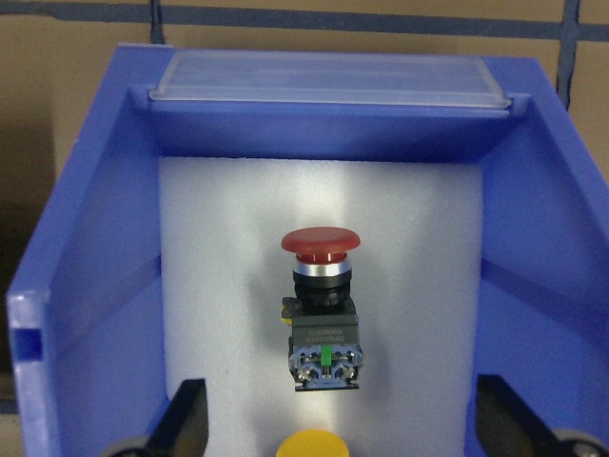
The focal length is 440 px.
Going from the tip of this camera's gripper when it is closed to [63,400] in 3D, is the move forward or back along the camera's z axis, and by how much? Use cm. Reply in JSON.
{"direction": "back", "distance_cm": 2.1}

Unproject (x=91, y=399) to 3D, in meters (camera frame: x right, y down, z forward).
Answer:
(-0.077, 0.061, 0.159)

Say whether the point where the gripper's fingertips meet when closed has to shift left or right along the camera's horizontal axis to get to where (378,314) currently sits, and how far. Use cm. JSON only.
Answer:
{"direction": "right", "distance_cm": 2.8}

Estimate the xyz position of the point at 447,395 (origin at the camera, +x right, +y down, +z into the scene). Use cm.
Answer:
(8.1, 9.6, 25.3)

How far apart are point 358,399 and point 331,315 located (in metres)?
0.073

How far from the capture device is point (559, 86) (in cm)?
26.2

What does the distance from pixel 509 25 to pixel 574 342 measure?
184 mm

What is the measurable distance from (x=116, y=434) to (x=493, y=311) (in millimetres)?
186

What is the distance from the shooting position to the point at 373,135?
21.2 cm

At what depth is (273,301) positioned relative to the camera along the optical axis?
0.797 ft

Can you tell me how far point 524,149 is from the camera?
20.2 centimetres

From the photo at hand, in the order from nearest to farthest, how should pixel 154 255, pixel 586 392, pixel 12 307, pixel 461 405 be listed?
1. pixel 12 307
2. pixel 586 392
3. pixel 154 255
4. pixel 461 405

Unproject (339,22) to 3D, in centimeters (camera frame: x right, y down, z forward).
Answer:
(1.9, -11.8, 25.3)

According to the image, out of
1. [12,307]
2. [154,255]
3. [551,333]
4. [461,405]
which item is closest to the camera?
[12,307]

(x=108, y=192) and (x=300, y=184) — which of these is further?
(x=300, y=184)

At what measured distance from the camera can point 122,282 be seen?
0.185 meters

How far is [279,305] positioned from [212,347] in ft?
0.145

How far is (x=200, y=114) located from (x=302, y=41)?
93 mm

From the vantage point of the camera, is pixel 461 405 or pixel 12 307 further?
pixel 461 405

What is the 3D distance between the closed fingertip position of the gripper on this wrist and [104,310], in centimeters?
9.3

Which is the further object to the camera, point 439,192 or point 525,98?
point 439,192

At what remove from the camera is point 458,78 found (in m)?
0.206

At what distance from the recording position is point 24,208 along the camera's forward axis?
26.3cm

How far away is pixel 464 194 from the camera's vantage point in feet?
0.780

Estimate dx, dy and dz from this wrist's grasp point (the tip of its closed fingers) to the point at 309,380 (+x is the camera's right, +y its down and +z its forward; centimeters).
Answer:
(-1.0, 1.5, 5.2)

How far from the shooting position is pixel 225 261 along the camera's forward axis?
0.783ft

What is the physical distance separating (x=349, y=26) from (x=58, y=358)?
220mm
